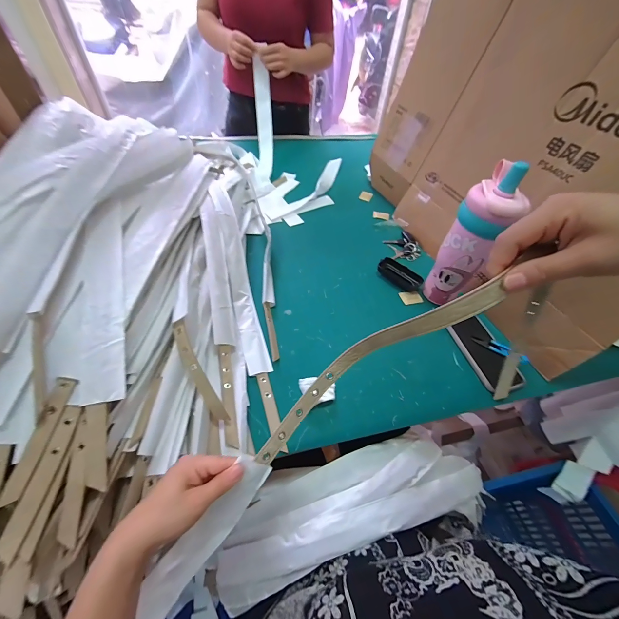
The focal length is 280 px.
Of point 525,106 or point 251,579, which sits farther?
point 525,106

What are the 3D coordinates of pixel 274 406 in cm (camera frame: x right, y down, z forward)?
(-6.0, 16.6, 48.3)

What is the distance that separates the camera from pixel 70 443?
1.054 feet

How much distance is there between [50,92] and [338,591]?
7.775 feet

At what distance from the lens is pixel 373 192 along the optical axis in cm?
97.6

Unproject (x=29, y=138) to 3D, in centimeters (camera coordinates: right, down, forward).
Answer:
(-43.4, -26.4, 43.4)

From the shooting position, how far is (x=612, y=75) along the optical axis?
540 millimetres

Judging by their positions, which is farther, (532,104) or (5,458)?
(532,104)

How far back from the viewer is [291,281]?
0.67m

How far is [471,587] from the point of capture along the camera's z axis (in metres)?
0.21

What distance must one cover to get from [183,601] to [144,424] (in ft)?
2.78

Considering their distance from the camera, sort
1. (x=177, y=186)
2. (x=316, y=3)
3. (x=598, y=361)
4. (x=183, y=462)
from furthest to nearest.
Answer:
1. (x=316, y=3)
2. (x=598, y=361)
3. (x=177, y=186)
4. (x=183, y=462)

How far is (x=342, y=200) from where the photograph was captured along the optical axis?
93.8cm

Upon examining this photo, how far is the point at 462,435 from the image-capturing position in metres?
1.10

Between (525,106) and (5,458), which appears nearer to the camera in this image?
(5,458)

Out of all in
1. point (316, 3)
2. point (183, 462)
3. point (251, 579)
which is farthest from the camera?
point (316, 3)

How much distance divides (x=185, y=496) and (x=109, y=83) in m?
2.85

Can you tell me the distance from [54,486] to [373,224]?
871 millimetres

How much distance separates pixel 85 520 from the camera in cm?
30.9

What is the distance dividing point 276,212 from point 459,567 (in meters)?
0.83

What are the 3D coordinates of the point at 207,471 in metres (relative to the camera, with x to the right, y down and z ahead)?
(-0.112, 0.178, 0.309)

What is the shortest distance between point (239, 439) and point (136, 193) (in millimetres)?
468

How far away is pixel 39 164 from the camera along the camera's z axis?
42.2cm
